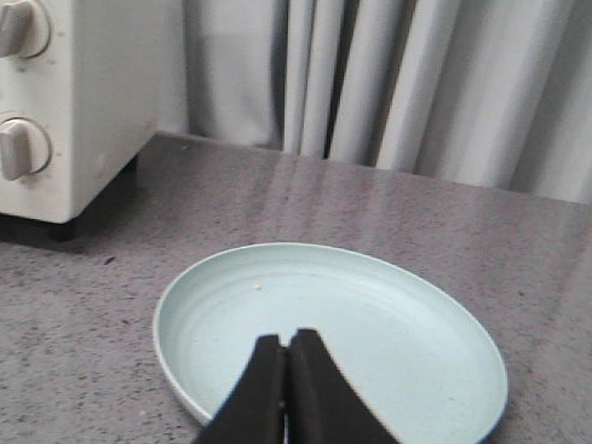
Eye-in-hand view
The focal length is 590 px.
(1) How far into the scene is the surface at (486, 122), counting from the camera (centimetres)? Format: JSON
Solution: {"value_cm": 67.7}
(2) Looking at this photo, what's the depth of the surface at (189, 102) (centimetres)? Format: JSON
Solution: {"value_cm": 70.0}
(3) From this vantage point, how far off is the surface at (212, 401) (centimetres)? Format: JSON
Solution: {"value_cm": 30.5}
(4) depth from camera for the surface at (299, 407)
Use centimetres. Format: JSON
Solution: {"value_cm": 8.7}
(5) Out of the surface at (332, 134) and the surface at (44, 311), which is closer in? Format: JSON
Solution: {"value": "surface at (44, 311)"}
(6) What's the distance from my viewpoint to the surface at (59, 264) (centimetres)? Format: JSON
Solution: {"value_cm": 40.1}
